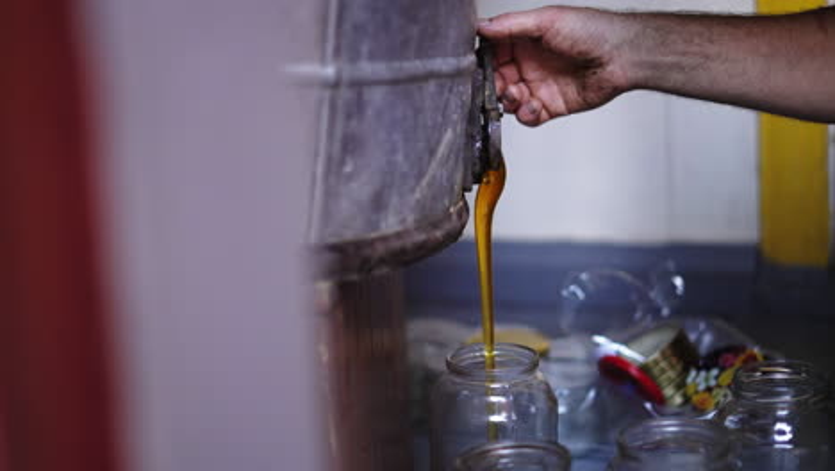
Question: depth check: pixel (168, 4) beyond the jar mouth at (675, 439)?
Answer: No.

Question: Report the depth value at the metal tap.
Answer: 46.0 inches.

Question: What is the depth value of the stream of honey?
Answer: 50.1 inches.

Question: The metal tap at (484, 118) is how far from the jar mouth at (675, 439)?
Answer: 11.3 inches.

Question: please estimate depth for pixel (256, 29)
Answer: 28.5 inches.

